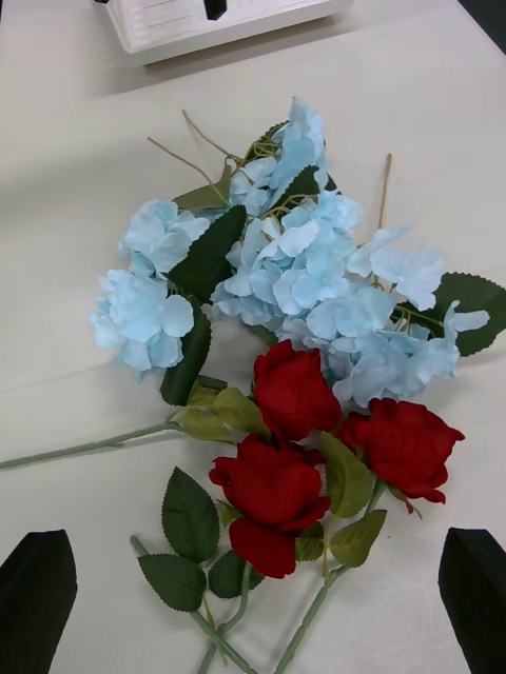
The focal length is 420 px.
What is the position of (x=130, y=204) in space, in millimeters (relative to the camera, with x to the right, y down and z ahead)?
(-144, -164, 507)

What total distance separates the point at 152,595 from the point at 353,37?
0.743 metres

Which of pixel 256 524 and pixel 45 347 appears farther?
pixel 45 347

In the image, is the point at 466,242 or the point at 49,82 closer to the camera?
the point at 466,242

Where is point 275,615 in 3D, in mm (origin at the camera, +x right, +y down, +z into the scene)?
(21, 206, 304)

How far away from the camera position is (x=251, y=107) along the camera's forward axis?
562 mm

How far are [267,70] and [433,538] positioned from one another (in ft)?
2.037

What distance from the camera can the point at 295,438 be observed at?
321 millimetres

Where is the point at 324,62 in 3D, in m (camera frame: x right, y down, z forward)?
(0.110, -0.395, 0.587)

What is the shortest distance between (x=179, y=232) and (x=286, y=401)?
0.167 m

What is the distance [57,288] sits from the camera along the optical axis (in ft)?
1.522

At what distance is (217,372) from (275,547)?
16.4 cm

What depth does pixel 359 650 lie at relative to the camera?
0.950 ft

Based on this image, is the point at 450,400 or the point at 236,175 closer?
the point at 450,400

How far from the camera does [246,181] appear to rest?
0.417 meters

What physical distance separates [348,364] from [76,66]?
0.666m

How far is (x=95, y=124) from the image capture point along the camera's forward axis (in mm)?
586

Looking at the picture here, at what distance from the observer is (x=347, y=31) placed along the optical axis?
61.3 centimetres

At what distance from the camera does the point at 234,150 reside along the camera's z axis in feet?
1.733

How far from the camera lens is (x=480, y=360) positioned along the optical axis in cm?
37.1

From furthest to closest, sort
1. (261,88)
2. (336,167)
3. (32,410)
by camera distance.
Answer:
(261,88) > (336,167) > (32,410)

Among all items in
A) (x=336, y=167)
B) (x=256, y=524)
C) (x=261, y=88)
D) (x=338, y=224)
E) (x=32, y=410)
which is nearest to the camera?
(x=256, y=524)

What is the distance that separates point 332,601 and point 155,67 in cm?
72.2
